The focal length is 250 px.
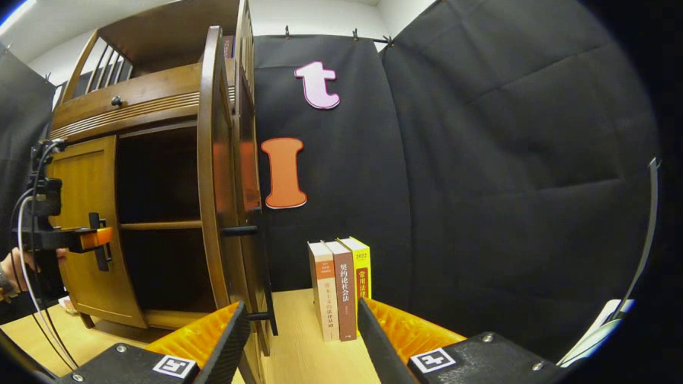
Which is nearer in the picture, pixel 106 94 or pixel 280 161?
pixel 106 94

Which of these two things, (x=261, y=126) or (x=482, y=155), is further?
(x=261, y=126)

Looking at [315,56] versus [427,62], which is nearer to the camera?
[427,62]

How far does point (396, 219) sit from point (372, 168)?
0.915 feet

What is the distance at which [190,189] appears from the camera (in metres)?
0.704

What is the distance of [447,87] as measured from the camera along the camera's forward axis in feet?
2.788

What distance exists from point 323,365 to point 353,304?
0.599ft

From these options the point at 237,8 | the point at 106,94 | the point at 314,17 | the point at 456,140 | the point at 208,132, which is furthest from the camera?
the point at 314,17

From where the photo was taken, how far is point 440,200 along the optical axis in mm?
956

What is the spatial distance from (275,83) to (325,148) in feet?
1.345

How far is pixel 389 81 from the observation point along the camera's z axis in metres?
1.155

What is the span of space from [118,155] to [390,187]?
994 mm

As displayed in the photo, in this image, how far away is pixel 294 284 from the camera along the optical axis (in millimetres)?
960

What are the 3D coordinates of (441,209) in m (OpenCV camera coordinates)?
(0.417, 0.083, 0.947)

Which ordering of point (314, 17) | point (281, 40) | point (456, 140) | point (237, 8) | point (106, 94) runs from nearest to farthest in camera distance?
1. point (106, 94)
2. point (237, 8)
3. point (456, 140)
4. point (281, 40)
5. point (314, 17)

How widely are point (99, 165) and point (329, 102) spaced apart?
3.041 ft

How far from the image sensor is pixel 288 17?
1.384 meters

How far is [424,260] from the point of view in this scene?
1012mm

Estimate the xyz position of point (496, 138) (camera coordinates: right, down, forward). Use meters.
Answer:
(0.539, -0.199, 0.693)

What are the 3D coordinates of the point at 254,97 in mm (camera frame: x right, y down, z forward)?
(-361, -467, 935)

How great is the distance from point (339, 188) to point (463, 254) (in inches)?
23.40

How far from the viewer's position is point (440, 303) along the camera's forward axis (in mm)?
906

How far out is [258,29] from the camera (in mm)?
995
